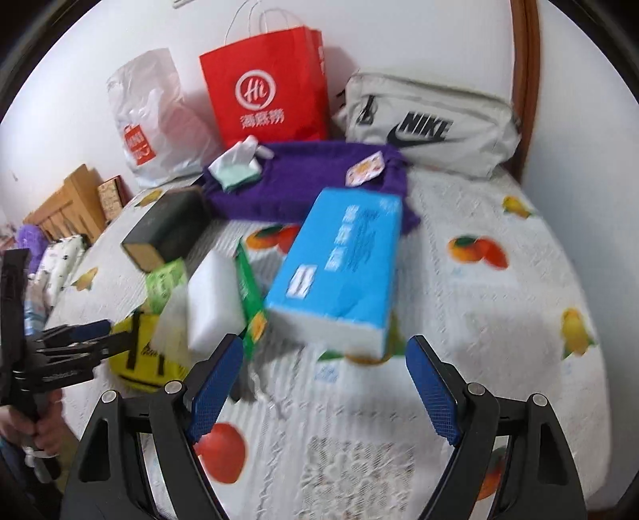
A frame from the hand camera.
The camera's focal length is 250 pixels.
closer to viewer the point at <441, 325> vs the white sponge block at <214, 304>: the white sponge block at <214, 304>
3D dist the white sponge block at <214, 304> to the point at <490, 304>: 25.6 centimeters
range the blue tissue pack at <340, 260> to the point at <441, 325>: 11.2 centimeters
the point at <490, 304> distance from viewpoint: 20.8 centimeters
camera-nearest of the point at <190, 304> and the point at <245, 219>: the point at <190, 304>
